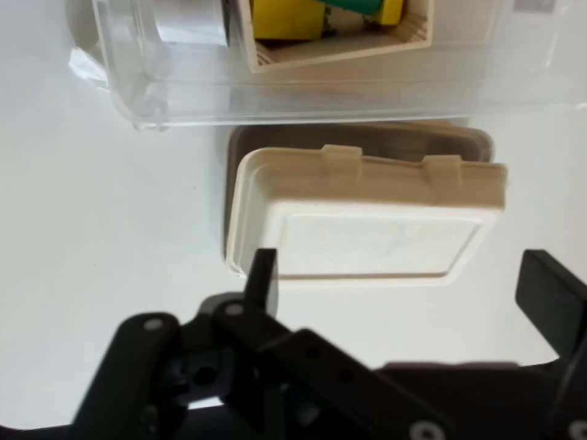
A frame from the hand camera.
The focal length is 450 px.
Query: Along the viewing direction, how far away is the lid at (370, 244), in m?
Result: 0.361 m
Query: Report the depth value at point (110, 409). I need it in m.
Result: 0.083 m
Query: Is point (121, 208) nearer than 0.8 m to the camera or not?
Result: yes
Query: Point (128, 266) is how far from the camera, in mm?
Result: 442 mm
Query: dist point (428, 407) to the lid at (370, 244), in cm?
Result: 29.0 cm
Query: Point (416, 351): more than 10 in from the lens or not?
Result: yes
